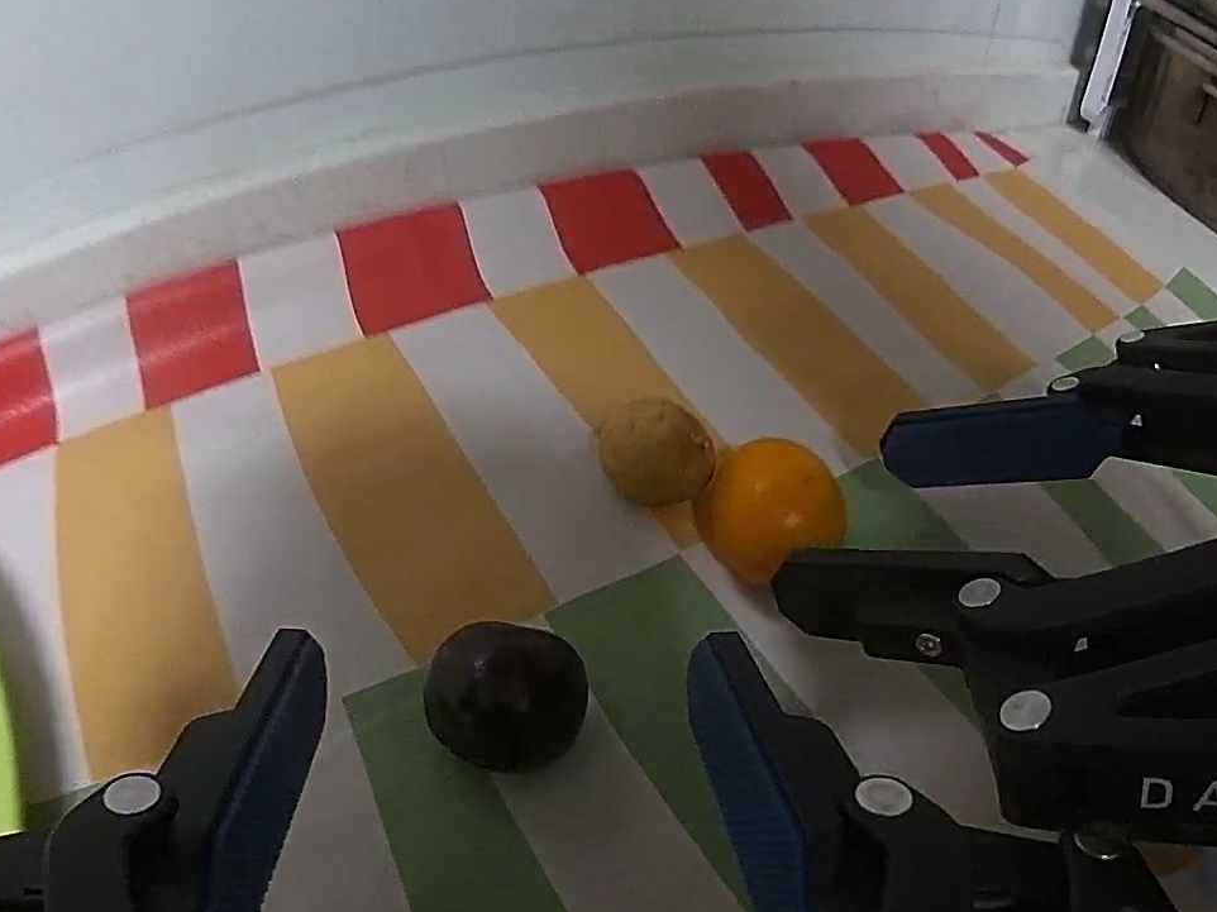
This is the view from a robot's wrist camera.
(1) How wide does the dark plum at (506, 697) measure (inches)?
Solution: 1.2 inches
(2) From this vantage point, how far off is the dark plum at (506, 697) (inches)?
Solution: 5.1 inches
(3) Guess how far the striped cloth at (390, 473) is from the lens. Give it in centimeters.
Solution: 19.5 centimeters
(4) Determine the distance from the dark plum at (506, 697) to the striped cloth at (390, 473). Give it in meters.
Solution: 0.080 meters
